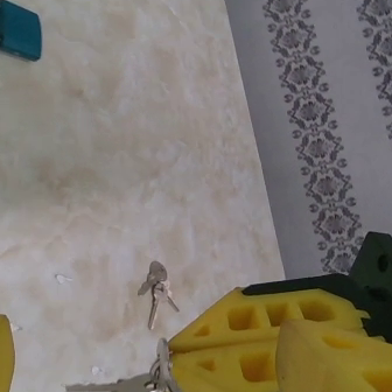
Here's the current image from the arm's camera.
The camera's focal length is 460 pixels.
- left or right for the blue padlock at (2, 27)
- Left.
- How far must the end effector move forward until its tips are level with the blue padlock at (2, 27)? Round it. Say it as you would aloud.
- Twenty-six centimetres.
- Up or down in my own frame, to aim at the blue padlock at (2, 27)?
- Up.
